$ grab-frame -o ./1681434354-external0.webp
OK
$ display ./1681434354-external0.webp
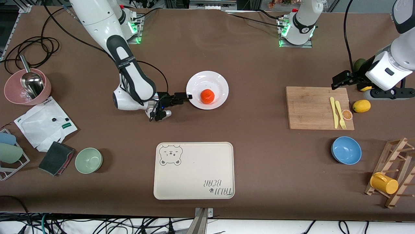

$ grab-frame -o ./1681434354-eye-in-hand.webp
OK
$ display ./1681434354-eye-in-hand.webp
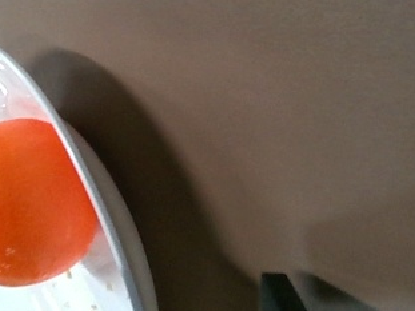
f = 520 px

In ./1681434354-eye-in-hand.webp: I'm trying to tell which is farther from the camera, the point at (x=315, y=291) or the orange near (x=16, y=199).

the orange near (x=16, y=199)

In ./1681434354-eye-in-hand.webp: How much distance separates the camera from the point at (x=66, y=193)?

approx. 20.5 centimeters

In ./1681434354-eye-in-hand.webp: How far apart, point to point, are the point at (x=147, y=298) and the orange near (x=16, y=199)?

approx. 6.6 centimeters

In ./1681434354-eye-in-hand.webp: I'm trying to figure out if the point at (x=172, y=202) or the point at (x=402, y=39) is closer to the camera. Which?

the point at (x=402, y=39)

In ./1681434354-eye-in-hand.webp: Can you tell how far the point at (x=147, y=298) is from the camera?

approx. 17.4 centimeters

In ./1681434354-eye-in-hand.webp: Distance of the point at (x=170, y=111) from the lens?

approx. 17.6 centimeters

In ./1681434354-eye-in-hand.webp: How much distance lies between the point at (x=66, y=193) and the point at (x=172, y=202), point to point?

approx. 4.5 centimeters

